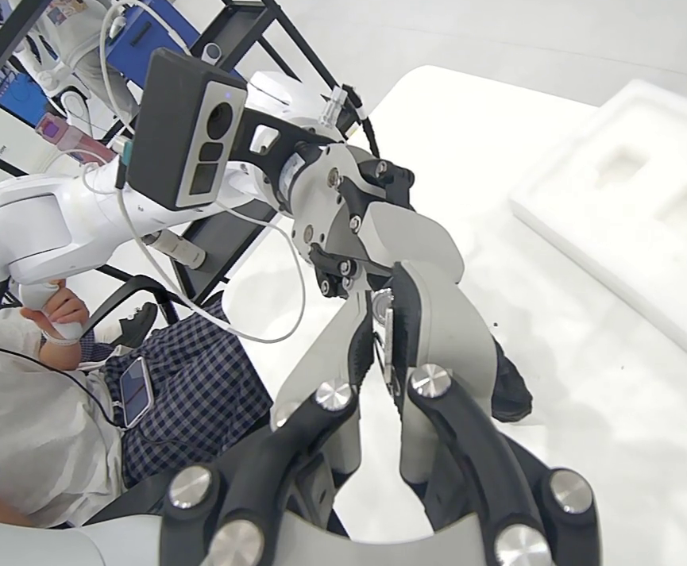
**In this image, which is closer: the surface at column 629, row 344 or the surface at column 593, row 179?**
The surface at column 629, row 344

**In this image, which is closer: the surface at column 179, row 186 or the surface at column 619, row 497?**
The surface at column 179, row 186

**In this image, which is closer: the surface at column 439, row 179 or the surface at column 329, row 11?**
The surface at column 439, row 179

